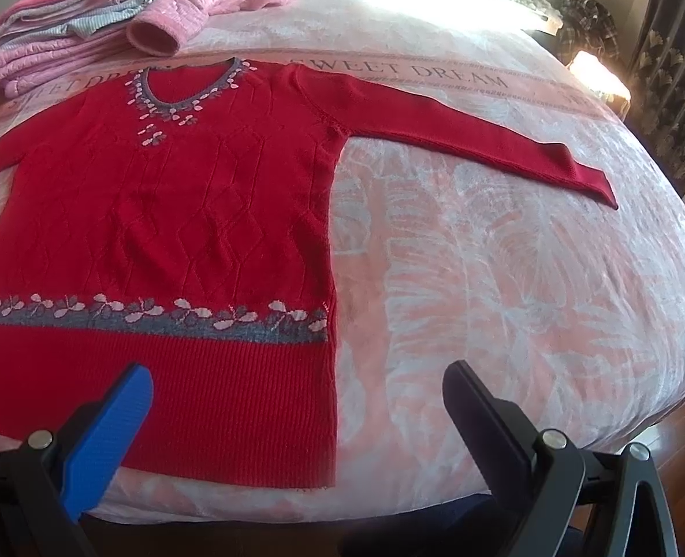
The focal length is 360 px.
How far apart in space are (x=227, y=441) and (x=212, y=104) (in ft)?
1.339

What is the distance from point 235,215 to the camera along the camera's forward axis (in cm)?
31.6

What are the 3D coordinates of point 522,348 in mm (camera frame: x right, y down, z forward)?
(162, 62, 284)

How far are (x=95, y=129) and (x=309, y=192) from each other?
33.3 centimetres

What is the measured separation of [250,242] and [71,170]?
0.875ft

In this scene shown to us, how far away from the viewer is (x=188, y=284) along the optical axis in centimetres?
27.6

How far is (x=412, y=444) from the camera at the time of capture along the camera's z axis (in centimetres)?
23.3

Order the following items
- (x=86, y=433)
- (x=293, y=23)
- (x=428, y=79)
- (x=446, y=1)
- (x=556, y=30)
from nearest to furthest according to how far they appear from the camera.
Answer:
1. (x=86, y=433)
2. (x=428, y=79)
3. (x=293, y=23)
4. (x=446, y=1)
5. (x=556, y=30)

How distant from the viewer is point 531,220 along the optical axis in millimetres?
372

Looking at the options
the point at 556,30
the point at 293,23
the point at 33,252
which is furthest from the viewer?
the point at 556,30

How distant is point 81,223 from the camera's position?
0.945ft

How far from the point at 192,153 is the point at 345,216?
0.187 metres

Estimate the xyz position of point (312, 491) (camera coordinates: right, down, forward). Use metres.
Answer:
(-0.017, 0.146, 0.211)

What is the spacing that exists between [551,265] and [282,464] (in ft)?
1.070

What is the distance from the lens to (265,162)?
1.172 feet

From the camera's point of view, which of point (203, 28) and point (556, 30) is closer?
point (203, 28)

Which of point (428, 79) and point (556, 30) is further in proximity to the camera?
point (556, 30)

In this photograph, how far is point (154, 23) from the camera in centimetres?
43.5

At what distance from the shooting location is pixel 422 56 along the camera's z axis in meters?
0.582

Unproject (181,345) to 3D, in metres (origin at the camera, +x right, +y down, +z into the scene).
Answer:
(-0.121, 0.052, 0.248)

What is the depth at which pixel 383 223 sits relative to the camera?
338 millimetres

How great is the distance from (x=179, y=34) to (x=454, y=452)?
0.717m

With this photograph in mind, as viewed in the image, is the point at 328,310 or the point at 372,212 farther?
the point at 372,212
